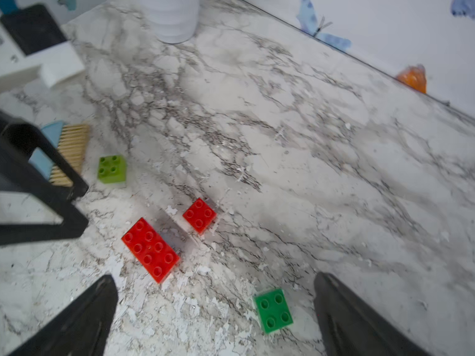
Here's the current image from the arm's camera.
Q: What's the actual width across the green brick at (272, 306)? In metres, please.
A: 0.031
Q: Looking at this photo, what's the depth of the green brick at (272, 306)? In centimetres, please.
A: 21.8
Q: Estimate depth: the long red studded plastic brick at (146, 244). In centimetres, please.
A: 22.9
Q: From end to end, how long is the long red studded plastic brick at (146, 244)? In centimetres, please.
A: 6.2
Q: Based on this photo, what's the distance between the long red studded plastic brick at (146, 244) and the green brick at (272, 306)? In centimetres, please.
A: 14.7
